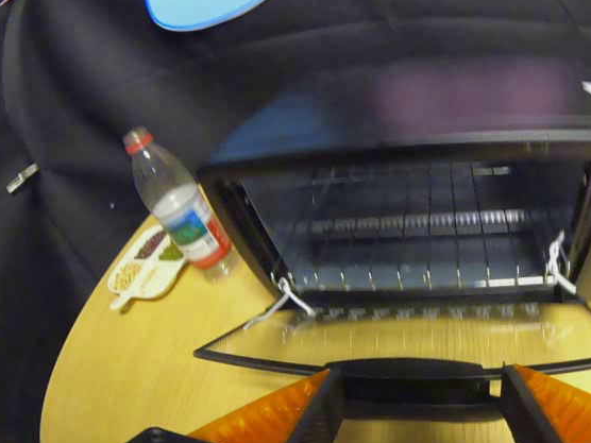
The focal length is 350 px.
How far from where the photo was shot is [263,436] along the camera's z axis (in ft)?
0.297

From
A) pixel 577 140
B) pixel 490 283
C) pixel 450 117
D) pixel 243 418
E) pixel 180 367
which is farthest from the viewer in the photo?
pixel 180 367

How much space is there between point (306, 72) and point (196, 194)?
0.347 m

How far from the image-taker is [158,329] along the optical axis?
1.255ft

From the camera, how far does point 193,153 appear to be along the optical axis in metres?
0.705

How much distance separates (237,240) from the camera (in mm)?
260

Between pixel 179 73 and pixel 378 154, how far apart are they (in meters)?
0.583

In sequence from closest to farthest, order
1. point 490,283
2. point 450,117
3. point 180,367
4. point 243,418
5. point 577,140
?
point 243,418
point 577,140
point 450,117
point 490,283
point 180,367

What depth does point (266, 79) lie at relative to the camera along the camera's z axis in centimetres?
57.5

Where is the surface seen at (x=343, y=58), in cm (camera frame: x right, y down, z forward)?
(5.8, -31.3, 52.8)

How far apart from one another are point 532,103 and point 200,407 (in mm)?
402

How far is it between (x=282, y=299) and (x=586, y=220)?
0.252 meters

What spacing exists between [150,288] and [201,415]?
7.99 inches

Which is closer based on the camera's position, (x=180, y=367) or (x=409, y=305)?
(x=409, y=305)

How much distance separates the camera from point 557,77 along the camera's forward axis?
203 millimetres

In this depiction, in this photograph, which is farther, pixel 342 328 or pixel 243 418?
pixel 342 328

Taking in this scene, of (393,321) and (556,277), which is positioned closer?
(556,277)

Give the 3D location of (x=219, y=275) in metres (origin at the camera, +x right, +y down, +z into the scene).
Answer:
(-0.092, 0.069, 0.400)

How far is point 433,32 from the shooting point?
0.462 m

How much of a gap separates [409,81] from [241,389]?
34.2 cm

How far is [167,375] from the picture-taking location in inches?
13.03

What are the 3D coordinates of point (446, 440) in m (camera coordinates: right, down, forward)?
(0.094, 0.187, 0.191)

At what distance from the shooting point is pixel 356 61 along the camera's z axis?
1.729ft
